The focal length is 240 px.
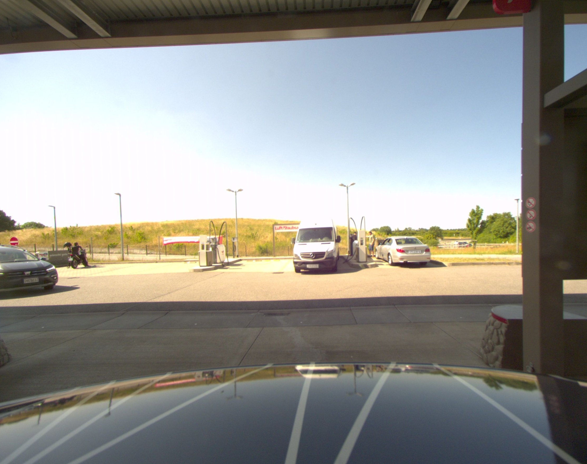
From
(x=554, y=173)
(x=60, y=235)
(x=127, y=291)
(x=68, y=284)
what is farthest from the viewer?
(x=60, y=235)

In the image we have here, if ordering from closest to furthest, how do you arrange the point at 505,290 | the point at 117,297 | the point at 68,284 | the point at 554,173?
the point at 554,173 → the point at 505,290 → the point at 117,297 → the point at 68,284

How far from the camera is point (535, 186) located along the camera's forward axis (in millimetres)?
1916

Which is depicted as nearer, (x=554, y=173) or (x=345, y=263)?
(x=554, y=173)

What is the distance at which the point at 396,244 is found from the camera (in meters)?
11.7

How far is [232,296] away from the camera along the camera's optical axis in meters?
7.31

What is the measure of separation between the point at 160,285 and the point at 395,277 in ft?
30.2

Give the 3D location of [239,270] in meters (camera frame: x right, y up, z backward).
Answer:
(-2.83, -2.10, -13.05)

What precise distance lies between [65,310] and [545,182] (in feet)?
31.8

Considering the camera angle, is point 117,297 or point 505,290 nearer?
point 505,290

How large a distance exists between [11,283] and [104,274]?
639 centimetres

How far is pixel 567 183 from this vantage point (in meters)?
1.99

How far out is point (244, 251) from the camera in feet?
123

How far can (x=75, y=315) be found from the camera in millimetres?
6102

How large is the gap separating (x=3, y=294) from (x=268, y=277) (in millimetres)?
8162

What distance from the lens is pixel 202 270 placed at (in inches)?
481

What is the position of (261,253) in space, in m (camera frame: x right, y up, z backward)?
(-4.65, -3.26, -36.66)

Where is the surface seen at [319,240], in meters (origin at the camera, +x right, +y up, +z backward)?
(1.43, -0.43, -12.30)

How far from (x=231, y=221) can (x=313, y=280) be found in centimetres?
5237

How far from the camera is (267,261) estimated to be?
16.7 metres

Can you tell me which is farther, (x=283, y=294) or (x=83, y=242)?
(x=83, y=242)

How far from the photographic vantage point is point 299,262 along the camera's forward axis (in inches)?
404

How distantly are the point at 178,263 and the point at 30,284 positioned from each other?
9069 mm
